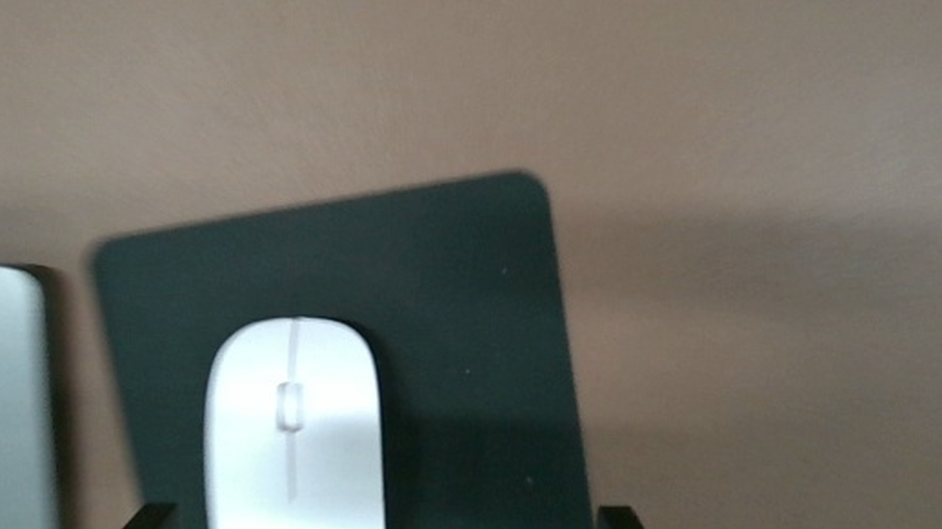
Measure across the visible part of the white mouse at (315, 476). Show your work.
Actual size ≈ 5.9 cm
Edges: (205, 482), (381, 474)
Apparent size = √((381 − 205)² + (482 − 474)²) = 176 px
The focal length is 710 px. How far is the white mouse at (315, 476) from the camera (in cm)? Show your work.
Depth = focal length × actual size ÷ apparent size = 710 × 5.9 ÷ 176 = 23.8 cm
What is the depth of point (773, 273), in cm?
23.5
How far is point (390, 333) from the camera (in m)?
0.24
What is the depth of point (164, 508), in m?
0.15
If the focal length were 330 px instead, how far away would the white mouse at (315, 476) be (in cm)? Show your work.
Depth = focal length × actual size ÷ apparent size = 330 × 5.9 ÷ 176 = 11.1 cm
